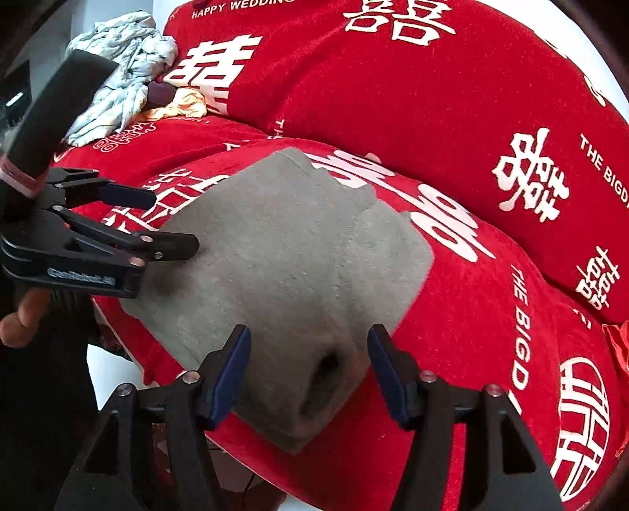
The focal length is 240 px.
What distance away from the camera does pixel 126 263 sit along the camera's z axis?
8.7 centimetres

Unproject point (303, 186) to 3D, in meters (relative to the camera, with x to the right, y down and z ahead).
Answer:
(-0.006, -0.092, 0.264)

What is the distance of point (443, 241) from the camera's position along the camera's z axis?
0.988ft

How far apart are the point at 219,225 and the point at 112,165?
1.378 ft

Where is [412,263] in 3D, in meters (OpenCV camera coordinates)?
(0.088, -0.004, 0.193)

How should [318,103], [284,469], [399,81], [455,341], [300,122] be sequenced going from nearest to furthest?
[284,469] → [455,341] → [399,81] → [318,103] → [300,122]

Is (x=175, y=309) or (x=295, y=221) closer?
(x=175, y=309)

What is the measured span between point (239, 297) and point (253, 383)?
0.056 meters

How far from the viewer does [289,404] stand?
11.4 centimetres

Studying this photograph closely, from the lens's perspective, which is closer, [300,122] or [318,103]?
[318,103]

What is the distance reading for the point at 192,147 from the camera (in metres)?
0.431

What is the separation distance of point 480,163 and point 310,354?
45.8 cm

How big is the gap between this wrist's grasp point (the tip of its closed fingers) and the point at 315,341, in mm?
7

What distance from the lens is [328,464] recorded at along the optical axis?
0.448 feet

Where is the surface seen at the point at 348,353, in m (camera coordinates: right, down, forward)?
(0.023, 0.049, 0.131)

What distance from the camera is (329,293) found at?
6.32 inches

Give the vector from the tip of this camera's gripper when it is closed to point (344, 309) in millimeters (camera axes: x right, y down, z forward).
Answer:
(22, -10, 23)

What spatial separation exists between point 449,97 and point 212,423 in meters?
0.534

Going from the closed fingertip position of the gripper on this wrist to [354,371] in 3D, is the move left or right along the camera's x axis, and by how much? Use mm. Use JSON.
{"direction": "right", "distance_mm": 26}

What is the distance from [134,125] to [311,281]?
2.453 feet

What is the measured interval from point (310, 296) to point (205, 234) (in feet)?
0.336

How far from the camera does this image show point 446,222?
345mm

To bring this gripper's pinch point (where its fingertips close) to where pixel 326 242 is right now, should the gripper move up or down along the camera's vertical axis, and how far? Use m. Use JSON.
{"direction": "up", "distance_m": 0.057}

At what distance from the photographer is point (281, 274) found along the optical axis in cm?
17.0

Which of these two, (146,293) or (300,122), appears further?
(300,122)

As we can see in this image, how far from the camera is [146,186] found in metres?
0.319

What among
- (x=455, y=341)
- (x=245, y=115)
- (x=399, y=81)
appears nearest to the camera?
(x=455, y=341)
